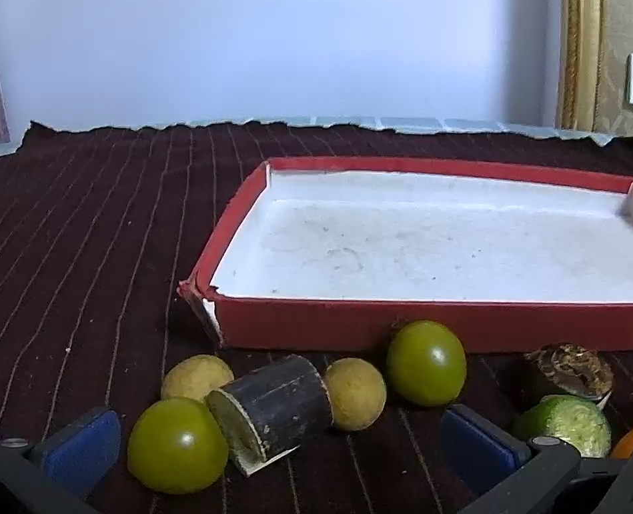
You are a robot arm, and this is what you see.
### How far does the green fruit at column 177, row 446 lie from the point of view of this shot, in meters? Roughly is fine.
0.14 meters, roughly.

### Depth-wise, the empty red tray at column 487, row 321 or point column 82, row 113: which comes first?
The empty red tray at column 487, row 321, by the look of it.

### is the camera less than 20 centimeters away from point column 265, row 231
Nope

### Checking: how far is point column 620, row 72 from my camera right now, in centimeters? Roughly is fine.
It's 69 centimeters away.

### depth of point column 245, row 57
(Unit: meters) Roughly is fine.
The depth is 0.90 meters.

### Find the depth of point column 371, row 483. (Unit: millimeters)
The depth is 158 millimeters.

